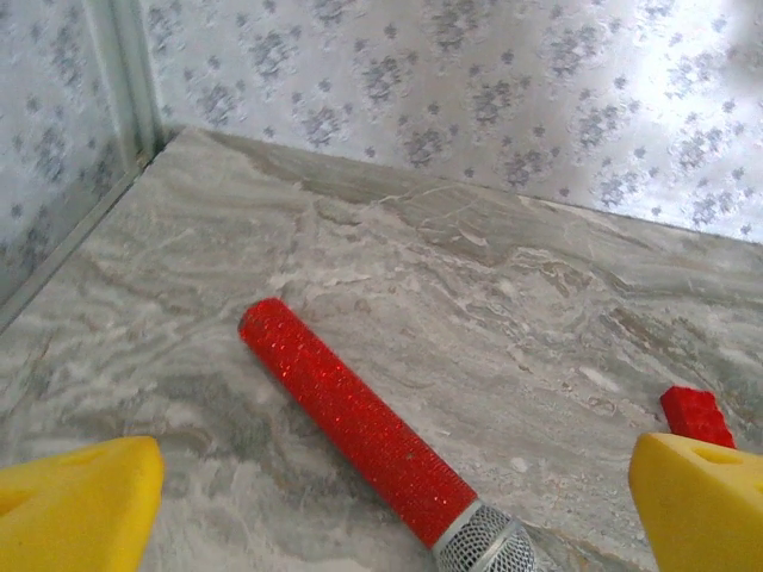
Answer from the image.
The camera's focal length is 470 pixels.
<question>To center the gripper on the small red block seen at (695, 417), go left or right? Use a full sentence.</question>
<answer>With the gripper as reference, the small red block seen at (695, 417) sits to the right.</answer>
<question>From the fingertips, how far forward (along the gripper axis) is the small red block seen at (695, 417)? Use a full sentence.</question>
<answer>The approach-axis offset between the TCP and the small red block seen at (695, 417) is 7.9 inches.</answer>
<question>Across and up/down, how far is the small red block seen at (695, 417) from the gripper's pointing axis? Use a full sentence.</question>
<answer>The sideways and vertical offset from the gripper's axis to the small red block seen at (695, 417) is 8.8 inches to the right and 6.4 inches down.</answer>
